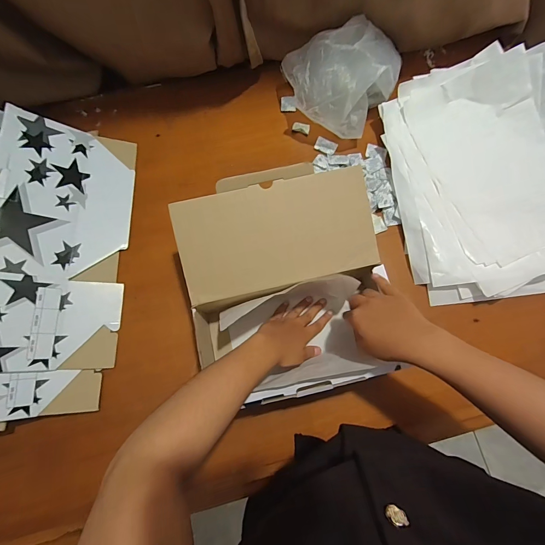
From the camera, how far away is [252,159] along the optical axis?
0.619m

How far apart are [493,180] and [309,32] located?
1.367 ft

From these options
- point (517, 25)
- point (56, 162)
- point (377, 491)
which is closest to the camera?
point (377, 491)

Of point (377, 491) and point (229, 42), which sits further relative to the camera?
point (229, 42)

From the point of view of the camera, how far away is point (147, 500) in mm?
227

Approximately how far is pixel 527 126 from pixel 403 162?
0.220 m

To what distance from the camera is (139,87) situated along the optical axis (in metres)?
0.641

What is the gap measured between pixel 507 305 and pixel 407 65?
0.523 metres

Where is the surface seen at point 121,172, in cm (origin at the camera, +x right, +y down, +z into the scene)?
(-28.2, -18.7, 58.2)

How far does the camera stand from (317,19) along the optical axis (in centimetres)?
53.9

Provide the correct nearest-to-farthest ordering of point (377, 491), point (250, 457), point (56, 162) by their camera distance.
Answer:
point (377, 491) → point (250, 457) → point (56, 162)

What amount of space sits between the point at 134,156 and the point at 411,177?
1.699ft

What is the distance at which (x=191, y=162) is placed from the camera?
0.613 m

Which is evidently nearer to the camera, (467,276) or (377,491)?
(377,491)

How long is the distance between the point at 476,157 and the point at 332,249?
13.44 inches

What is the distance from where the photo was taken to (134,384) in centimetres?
52.2

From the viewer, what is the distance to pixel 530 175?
0.530 meters

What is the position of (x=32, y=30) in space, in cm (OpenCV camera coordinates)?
(-37.7, -38.0, 49.0)

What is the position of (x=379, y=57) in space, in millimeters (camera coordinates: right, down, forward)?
(184, -370, 538)

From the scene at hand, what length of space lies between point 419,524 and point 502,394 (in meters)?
0.175

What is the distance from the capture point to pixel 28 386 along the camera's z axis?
1.532 ft

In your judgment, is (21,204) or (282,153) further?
(282,153)

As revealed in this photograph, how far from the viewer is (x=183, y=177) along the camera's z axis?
0.606m
